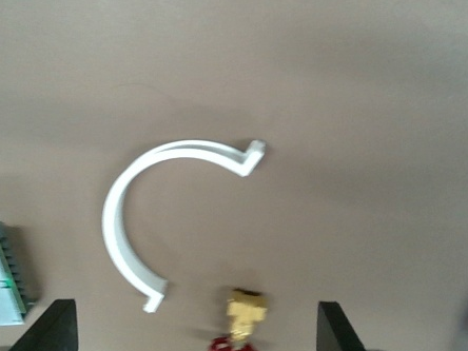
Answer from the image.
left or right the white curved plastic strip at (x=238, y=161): right
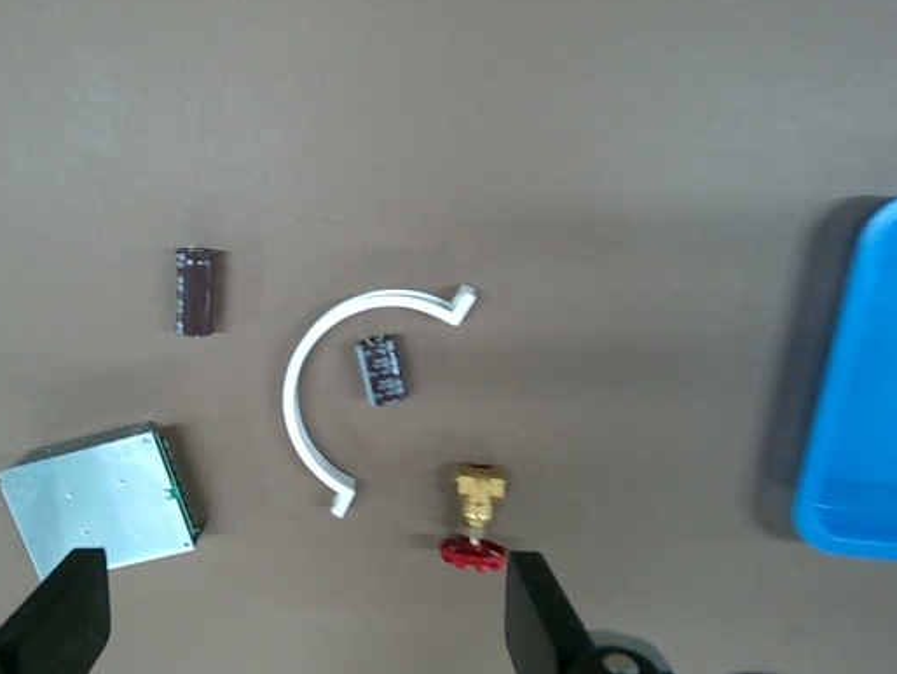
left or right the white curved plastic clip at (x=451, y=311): right
